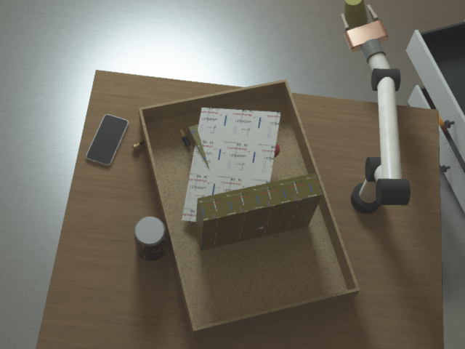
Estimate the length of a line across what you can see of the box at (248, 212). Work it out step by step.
Physical span: about 30.3 cm
Edges: (195, 225), (321, 196)
Span in the image = sqrt((321 - 195)^2 + (225 - 196)^2) = 129 px
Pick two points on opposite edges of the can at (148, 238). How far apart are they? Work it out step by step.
Physical span: about 7.1 cm
Edges: (135, 239), (165, 237)
Span in the image = sqrt((165 - 135)^2 + (239 - 237)^2) = 30 px
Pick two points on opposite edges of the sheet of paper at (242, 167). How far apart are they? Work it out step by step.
Physical span: about 20.7 cm
Edges: (193, 159), (271, 172)
Span in the image = sqrt((271 - 193)^2 + (172 - 159)^2) = 79 px
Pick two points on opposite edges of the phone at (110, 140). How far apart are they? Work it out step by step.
Physical span: about 7.0 cm
Edges: (95, 134), (119, 145)
Span in the image = sqrt((119 - 95)^2 + (145 - 134)^2) = 26 px
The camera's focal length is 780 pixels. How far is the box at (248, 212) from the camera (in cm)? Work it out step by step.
Distance from the camera = focal length * physical span / span in the image = 780 * 30.3 / 129 = 183.2 cm
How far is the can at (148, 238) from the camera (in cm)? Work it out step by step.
Distance from the camera = focal length * physical span / span in the image = 780 * 7.1 / 30 = 184.6 cm
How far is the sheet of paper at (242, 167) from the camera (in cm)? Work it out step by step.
Distance from the camera = focal length * physical span / span in the image = 780 * 20.7 / 79 = 204.4 cm
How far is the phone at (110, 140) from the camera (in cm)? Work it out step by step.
Distance from the camera = focal length * physical span / span in the image = 780 * 7.0 / 26 = 210.0 cm
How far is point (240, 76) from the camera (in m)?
3.041
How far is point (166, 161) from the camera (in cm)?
201.9
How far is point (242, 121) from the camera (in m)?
1.958
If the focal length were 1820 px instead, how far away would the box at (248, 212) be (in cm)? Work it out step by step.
Distance from the camera = focal length * physical span / span in the image = 1820 * 30.3 / 129 = 427.5 cm
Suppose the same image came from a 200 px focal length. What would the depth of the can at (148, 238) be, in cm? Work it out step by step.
Distance from the camera = focal length * physical span / span in the image = 200 * 7.1 / 30 = 47.3 cm
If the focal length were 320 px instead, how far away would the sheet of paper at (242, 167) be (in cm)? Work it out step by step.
Distance from the camera = focal length * physical span / span in the image = 320 * 20.7 / 79 = 83.8 cm
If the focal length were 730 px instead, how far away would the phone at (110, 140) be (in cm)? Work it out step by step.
Distance from the camera = focal length * physical span / span in the image = 730 * 7.0 / 26 = 196.5 cm
